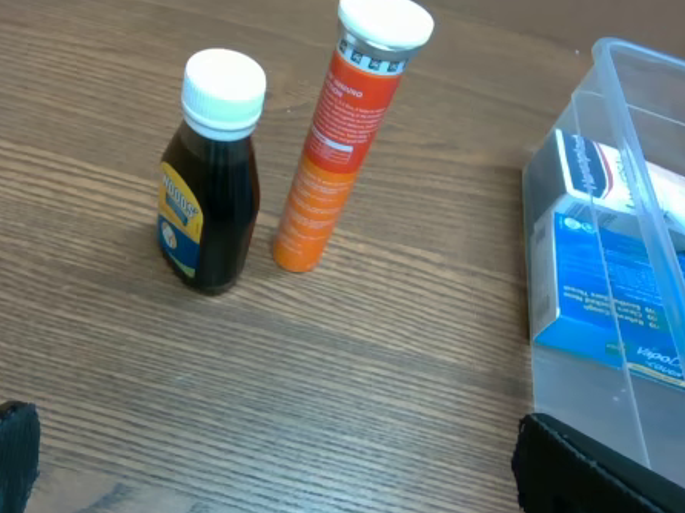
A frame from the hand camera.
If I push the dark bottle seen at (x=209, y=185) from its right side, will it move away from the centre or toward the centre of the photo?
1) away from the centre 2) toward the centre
1)
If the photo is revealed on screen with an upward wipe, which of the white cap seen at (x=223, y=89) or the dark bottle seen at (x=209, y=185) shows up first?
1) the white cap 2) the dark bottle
2)
